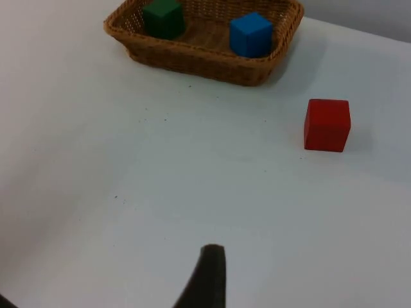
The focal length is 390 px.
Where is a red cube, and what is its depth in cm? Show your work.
Pixel: (327, 125)
Endpoints: (326, 151), (329, 99)
Span in the image = sqrt((329 - 326)^2 + (151 - 99)^2) = 52 px
Physical span: about 6.8 cm
Distance from the camera = focal length * physical span / span in the image = 390 * 6.8 / 52 = 51.0 cm
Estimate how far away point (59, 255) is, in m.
0.44
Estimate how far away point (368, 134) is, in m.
0.54
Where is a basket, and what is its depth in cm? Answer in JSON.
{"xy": [200, 61], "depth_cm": 60.0}
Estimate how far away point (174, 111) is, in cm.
58.8
